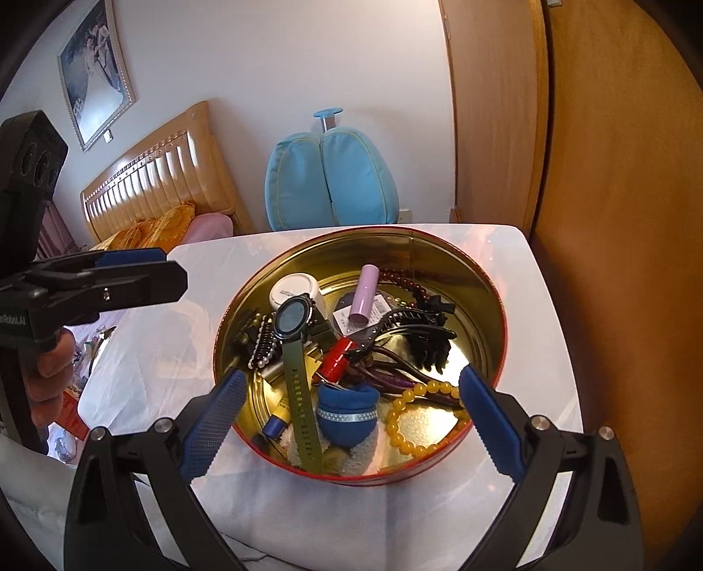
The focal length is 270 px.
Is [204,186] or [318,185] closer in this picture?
[318,185]

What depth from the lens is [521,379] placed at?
9.19 inches

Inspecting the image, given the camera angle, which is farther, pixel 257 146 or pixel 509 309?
pixel 257 146

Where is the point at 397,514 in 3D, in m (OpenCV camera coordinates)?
(0.037, 0.191, 0.171)

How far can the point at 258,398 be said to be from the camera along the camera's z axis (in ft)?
0.872

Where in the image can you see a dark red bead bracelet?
(404, 281)

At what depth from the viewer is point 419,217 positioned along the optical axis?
1251 millimetres

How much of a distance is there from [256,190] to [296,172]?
58.0cm

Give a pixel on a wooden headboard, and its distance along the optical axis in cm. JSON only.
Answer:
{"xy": [154, 185], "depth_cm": 114.6}

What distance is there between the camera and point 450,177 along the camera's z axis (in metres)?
1.063

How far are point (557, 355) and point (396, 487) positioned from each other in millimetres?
225

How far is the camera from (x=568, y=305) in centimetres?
29.2

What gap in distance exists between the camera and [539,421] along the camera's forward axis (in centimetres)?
6.3

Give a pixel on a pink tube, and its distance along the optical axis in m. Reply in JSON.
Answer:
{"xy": [365, 295], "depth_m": 0.286}

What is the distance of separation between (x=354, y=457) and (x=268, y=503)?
0.346ft

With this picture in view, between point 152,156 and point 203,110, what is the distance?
45.5cm

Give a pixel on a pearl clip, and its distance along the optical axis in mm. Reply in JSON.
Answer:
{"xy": [264, 347], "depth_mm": 284}

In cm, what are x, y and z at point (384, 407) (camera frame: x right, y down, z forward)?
(2.9, 11.2, 24.4)

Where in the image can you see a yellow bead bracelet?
(409,435)

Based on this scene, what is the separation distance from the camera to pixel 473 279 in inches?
10.00

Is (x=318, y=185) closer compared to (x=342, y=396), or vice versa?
(x=342, y=396)

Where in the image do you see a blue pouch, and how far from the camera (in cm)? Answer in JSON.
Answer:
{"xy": [347, 413], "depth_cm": 19.8}

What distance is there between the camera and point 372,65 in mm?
749
